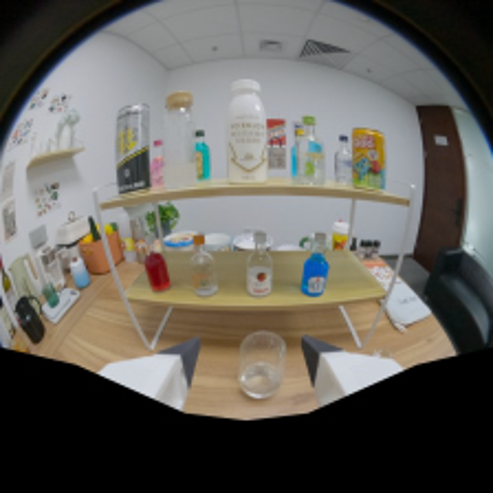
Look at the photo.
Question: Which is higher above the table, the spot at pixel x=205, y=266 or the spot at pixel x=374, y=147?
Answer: the spot at pixel x=374, y=147

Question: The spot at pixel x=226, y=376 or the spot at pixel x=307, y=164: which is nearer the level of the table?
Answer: the spot at pixel x=226, y=376

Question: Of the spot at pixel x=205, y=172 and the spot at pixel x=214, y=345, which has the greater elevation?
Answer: the spot at pixel x=205, y=172

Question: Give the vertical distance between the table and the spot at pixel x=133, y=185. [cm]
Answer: 34.1 centimetres

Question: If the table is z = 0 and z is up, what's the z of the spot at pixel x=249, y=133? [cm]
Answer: 39.2 centimetres

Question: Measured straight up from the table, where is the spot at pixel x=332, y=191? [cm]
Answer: 32.4 centimetres

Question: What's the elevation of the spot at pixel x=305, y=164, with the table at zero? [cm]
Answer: 35.5 centimetres

